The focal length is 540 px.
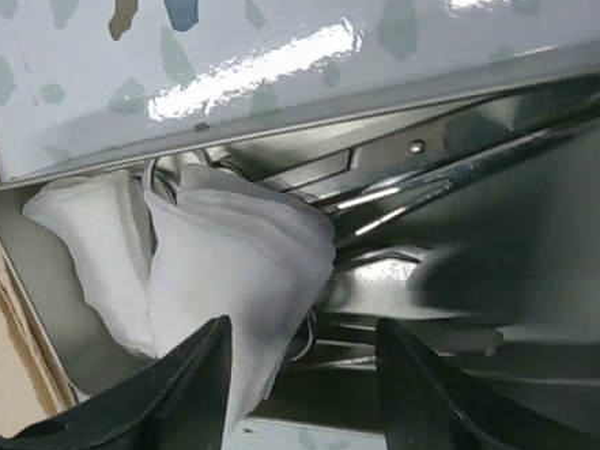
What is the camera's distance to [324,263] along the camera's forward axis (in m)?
0.146

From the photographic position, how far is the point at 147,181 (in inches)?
6.67

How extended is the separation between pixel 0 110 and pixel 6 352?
0.446ft

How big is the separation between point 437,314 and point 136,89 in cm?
11.5

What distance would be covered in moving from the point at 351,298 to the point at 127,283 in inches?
3.21

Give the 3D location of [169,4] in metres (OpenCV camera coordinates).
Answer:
(-0.036, -0.061, 0.153)

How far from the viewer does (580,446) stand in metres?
0.065

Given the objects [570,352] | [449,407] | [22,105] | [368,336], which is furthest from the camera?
[22,105]

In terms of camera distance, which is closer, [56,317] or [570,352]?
[570,352]

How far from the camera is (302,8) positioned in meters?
0.137

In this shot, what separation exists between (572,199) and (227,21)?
0.322ft

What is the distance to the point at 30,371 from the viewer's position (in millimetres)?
252

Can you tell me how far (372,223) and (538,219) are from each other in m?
0.042

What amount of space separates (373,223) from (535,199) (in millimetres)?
41

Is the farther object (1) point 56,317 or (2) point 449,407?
(1) point 56,317

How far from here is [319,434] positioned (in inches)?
7.81

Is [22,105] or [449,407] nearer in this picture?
[449,407]

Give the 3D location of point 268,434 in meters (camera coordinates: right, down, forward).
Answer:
(-0.013, 0.085, 0.212)

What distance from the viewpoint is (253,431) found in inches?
8.50

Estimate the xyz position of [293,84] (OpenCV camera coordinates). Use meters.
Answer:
(-0.002, -0.037, 0.146)

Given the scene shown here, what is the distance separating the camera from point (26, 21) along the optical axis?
18.0 cm

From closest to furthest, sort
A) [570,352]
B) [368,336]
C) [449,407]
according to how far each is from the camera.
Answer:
[449,407], [570,352], [368,336]

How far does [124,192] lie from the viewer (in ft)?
0.579
